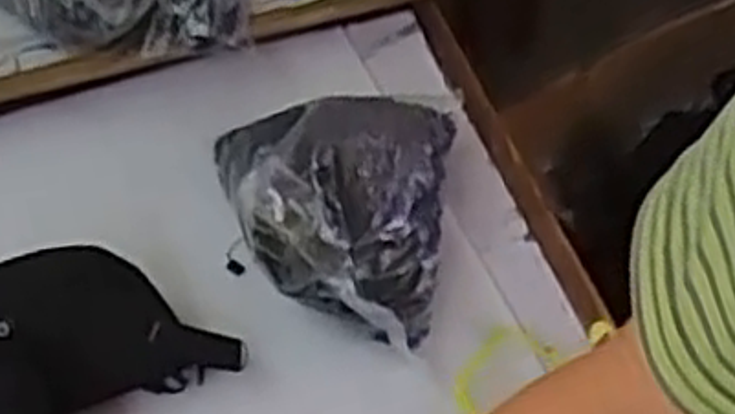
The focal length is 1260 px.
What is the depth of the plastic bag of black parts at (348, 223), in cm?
69.3
